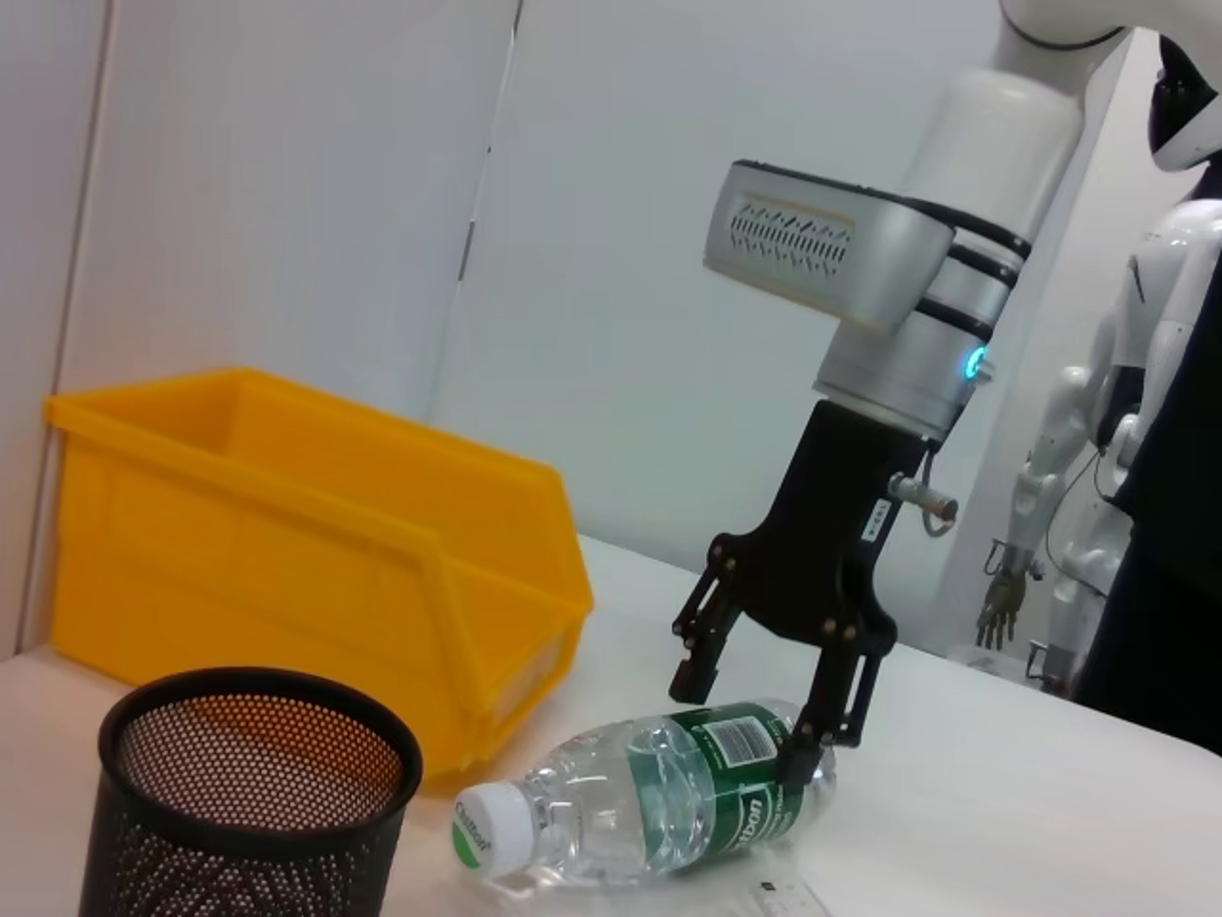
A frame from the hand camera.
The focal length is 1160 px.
Euclidean the yellow bin located at (256, 520)–the bottle cap located at (493, 812) - 14.9 centimeters
the bottle cap breadth - 2.9 centimeters
